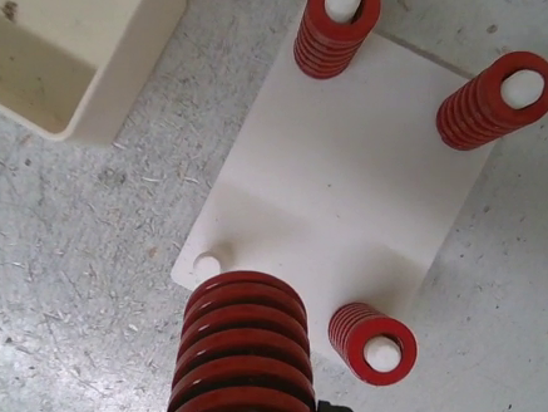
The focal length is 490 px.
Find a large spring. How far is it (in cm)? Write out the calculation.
Pixel: (512, 93)
Edges: (481, 72), (510, 130)
Apparent size = sqrt((510 - 481)**2 + (130 - 72)**2) = 65 px
Real size ~ 2.7 cm
Distance = focal length * real size / apparent size = 490 * 2.7 / 65 = 20.4 cm
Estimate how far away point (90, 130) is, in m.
0.22
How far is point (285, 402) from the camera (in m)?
0.09
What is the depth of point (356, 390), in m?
0.27
